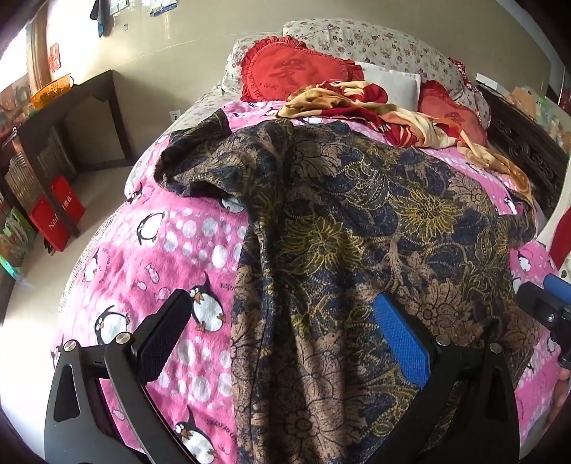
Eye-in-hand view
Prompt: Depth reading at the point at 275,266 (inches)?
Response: 8.5

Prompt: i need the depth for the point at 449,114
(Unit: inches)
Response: 24.1

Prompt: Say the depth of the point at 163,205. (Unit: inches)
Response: 10.2

